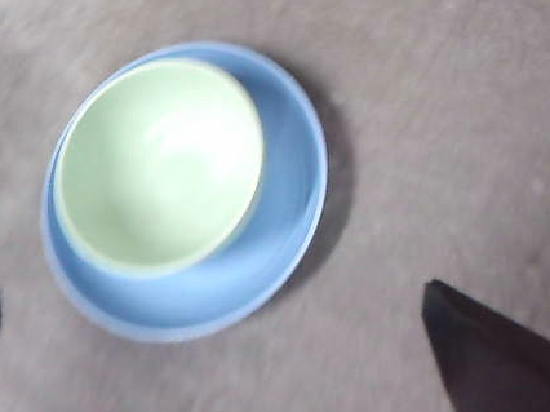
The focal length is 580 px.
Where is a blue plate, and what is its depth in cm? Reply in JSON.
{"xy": [196, 301], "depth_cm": 35.7}
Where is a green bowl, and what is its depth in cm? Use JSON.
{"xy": [159, 165], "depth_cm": 39.5}
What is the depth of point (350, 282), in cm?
33.5
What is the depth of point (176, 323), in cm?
34.8
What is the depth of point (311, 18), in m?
0.401
